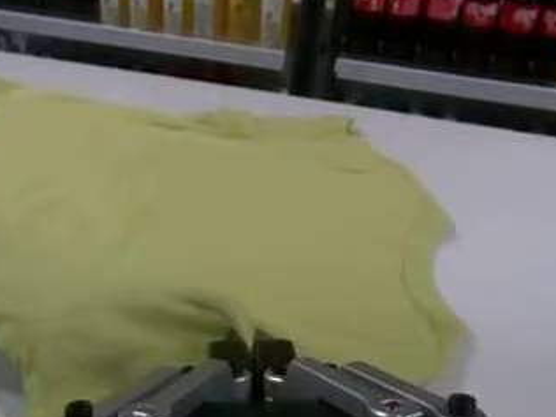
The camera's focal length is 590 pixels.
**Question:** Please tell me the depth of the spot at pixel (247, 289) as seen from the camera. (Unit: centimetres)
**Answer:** About 37.7 centimetres

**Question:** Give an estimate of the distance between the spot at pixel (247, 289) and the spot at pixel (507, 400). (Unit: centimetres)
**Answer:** About 16.4 centimetres

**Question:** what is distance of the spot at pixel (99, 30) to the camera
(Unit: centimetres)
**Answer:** About 125.2 centimetres

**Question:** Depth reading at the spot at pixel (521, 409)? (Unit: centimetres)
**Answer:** About 32.6 centimetres

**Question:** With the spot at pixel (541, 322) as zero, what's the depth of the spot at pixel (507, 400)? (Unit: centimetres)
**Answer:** About -6.6 centimetres

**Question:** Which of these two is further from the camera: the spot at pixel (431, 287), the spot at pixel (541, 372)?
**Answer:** The spot at pixel (431, 287)

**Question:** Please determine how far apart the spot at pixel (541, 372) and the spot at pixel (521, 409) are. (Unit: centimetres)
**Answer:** About 3.8 centimetres

